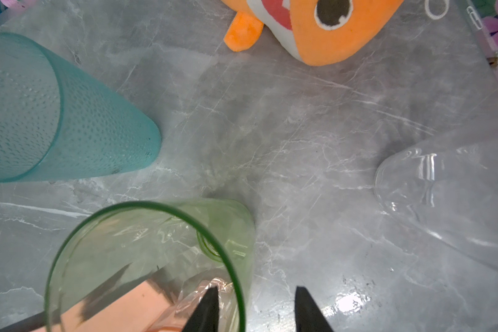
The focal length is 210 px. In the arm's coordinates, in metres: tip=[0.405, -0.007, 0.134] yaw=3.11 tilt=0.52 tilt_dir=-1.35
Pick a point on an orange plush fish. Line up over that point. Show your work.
Orange plush fish: pixel (314, 26)
Where the gripper would land: (252, 299)
Gap right in the picture ≈ 0.036 m
Gap up in the picture ≈ 0.158 m
Picture right, in the arm's axes = (cos(yaw), sin(yaw)) = (cos(3.11), sin(3.11)) = (-1.000, 0.032)
Picture up, in the arm's axes = (-sin(yaw), cos(yaw)) = (-0.032, -1.000)
Move = gap right · picture right + gap up · picture up = 0.036 · (-1.000, 0.032) + 0.158 · (-0.032, -1.000) = (-0.041, -0.157) m
Target = tip + move = (0.405, -0.007) + (-0.041, -0.157) = (0.364, -0.164) m
Distance to move = √((-0.041)² + (-0.157)²) = 0.162 m
Lined up before the move (within 0.02 m)? 0.162 ≥ 0.02, so no
